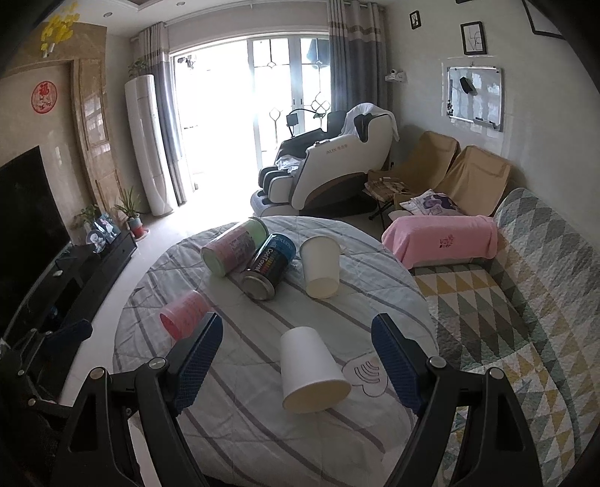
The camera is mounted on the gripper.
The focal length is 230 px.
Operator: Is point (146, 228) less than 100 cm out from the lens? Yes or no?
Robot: no
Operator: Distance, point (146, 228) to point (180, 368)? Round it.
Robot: approx. 264 cm
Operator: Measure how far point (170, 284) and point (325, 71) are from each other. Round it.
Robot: approx. 288 cm
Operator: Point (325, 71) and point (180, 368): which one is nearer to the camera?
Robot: point (180, 368)
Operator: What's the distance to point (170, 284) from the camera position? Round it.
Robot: approx. 40 cm
